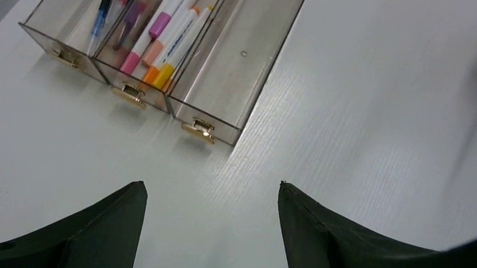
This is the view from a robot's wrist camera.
- How far do I need to slide sideways to line up with the white marker near (x=159, y=26)?
- left 6.6 centimetres
- would 60 centimetres of forward travel leave the gripper short of the white marker near (x=159, y=26)
Return a boolean.
- false
